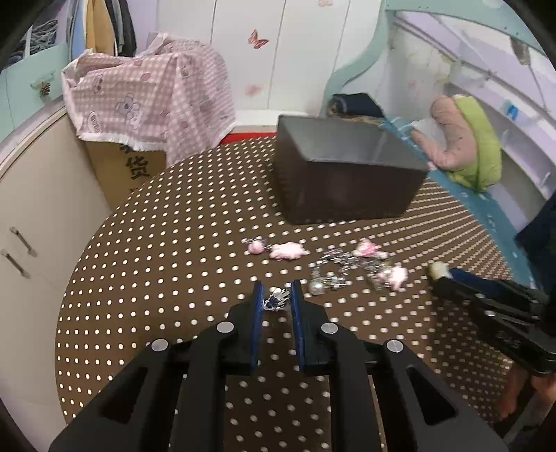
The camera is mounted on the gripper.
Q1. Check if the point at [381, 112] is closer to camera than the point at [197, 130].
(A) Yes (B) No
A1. B

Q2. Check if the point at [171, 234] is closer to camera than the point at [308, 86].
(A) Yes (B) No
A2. A

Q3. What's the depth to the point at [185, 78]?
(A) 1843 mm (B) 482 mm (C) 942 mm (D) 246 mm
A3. B

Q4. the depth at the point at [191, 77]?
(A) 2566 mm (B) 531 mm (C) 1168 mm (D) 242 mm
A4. B

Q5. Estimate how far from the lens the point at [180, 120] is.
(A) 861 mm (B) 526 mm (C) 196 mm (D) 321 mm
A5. B

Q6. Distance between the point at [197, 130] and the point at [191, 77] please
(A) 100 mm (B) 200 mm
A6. B

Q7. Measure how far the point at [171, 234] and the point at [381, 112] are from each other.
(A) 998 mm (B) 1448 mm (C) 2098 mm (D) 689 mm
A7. B

